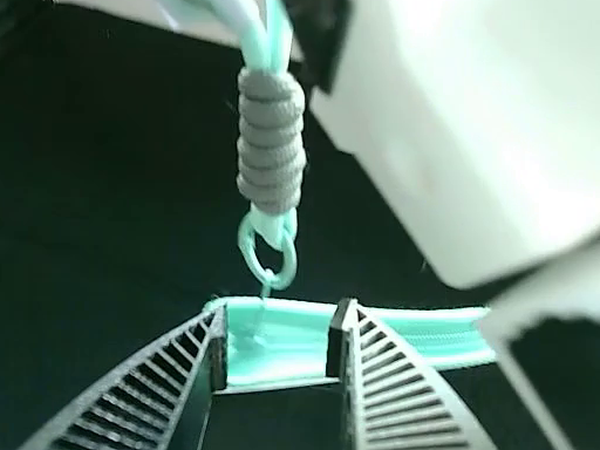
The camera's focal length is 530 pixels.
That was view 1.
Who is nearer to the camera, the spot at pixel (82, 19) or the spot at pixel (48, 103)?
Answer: The spot at pixel (48, 103).
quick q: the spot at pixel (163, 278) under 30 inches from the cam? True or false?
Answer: True.
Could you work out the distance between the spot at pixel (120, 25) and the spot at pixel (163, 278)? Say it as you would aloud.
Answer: Fourteen inches.
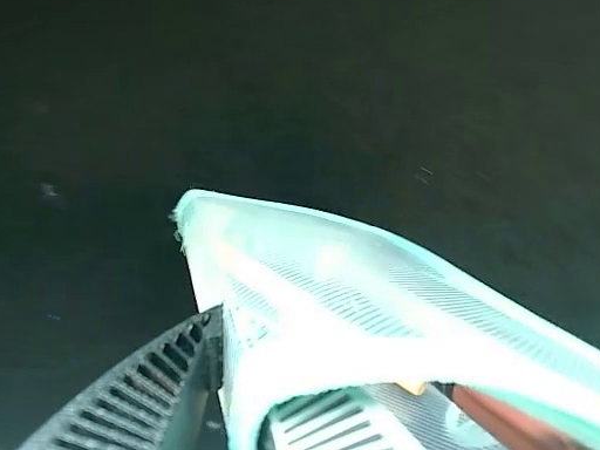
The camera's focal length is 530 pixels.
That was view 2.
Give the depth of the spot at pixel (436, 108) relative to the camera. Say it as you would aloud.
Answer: Thirteen inches.
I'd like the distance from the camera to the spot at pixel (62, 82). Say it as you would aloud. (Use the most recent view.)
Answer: Thirteen inches.
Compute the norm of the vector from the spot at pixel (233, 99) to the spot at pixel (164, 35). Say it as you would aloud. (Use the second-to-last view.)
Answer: Six inches.
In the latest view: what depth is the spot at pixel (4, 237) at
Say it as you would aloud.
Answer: Twelve inches.
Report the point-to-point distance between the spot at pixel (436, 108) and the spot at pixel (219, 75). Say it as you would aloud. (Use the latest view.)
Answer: Five inches.
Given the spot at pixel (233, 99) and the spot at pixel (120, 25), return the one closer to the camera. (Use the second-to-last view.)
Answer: The spot at pixel (233, 99).
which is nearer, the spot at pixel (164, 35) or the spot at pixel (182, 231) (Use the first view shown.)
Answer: The spot at pixel (182, 231).
